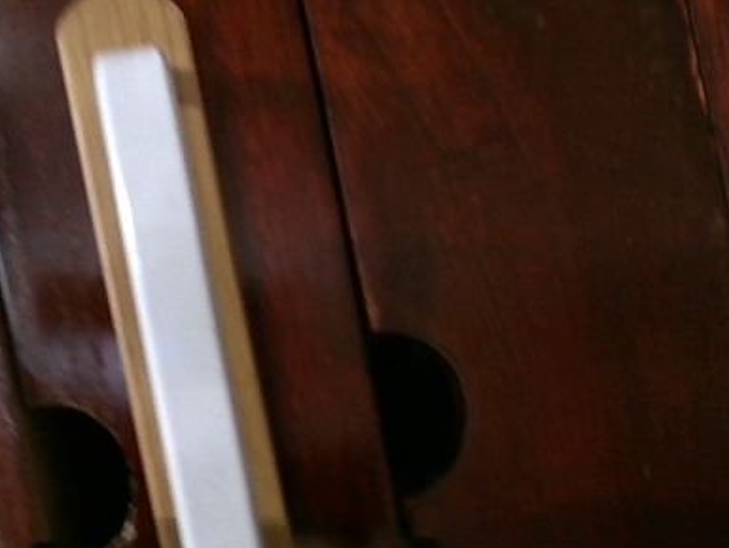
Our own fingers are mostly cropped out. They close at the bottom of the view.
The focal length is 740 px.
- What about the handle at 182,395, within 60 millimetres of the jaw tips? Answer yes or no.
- yes
